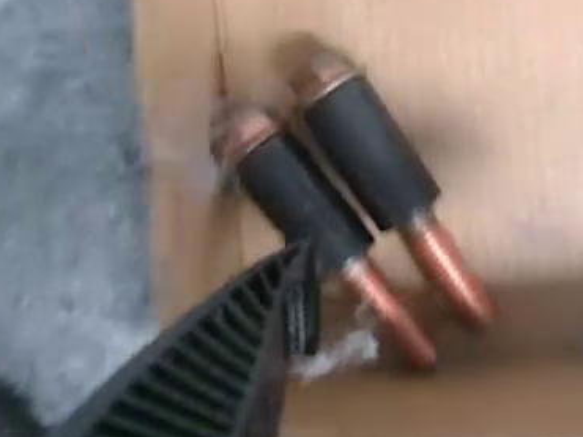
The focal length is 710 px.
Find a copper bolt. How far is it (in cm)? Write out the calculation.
Pixel: (363, 275)
Edges: (352, 262), (433, 366)
Apparent size = √((433 - 352)² + (366 - 262)²) = 132 px
True size ≈ 3.2 cm
Distance from the camera = focal length × true size / apparent size = 710 × 3.2 / 132 = 17.2 cm
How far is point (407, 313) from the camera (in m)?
0.168
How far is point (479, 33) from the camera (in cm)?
17.5
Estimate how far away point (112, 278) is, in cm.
18.1
